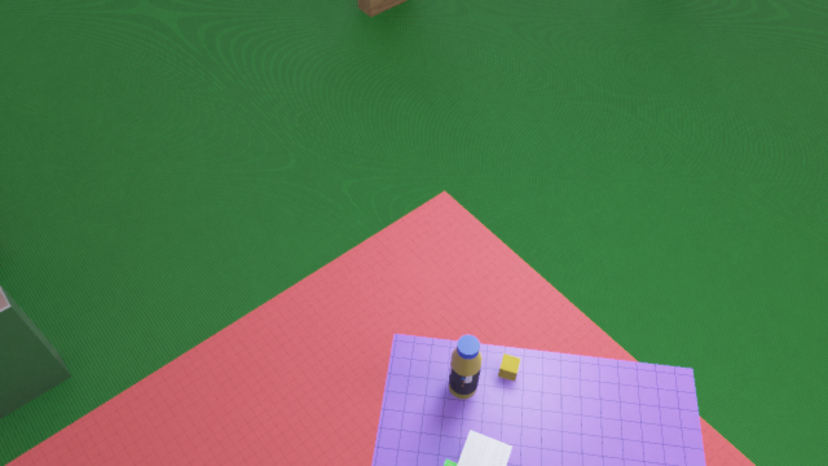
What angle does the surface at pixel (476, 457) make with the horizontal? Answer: 0 deg
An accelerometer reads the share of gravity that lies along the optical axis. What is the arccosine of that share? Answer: 38 deg
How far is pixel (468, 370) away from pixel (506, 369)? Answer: 0.09m
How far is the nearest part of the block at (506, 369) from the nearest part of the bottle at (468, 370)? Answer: 0.03m
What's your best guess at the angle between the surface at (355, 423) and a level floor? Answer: 0 deg
